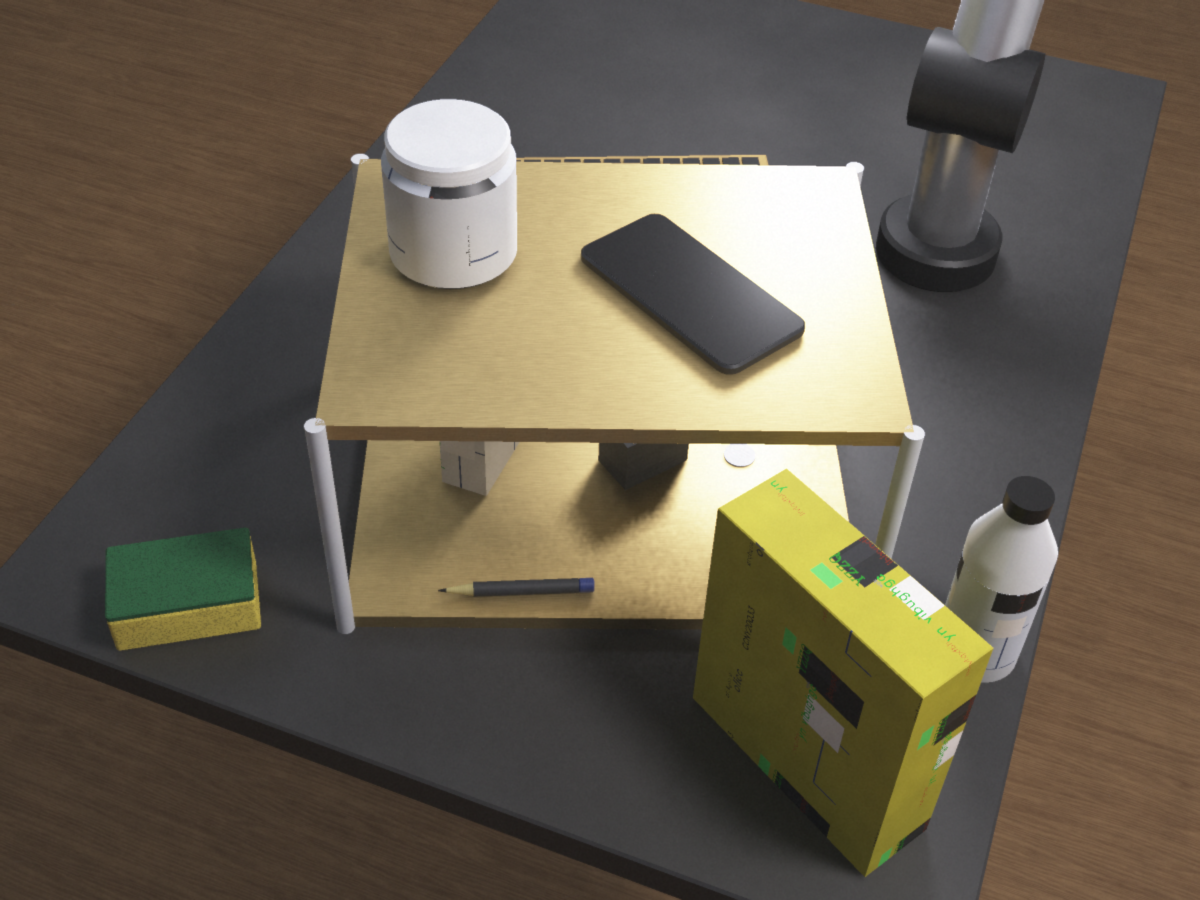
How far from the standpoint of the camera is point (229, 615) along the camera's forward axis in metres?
1.024

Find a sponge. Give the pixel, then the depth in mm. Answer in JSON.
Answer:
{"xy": [181, 588], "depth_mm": 1018}

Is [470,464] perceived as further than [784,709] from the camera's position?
Yes

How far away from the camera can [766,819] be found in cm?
95.2

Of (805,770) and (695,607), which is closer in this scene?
(805,770)

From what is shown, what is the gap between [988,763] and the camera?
0.985 meters

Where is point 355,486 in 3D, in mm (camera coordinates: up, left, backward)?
(-28, 188, -1140)

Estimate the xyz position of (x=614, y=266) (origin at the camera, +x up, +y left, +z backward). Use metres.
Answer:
(0.124, -0.010, -1.003)

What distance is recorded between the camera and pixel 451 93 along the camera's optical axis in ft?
4.981

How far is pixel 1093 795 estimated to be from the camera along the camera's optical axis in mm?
1843

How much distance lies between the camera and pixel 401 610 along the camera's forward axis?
1.044 m

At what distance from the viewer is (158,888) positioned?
1.721 meters

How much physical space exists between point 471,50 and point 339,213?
306mm

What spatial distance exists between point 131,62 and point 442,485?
2122 millimetres

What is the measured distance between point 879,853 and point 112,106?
2.375 m

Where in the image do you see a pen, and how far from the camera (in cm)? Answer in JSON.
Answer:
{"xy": [524, 587], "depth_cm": 104.9}

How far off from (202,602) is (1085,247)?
2.810ft

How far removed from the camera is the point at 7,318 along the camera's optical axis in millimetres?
2394
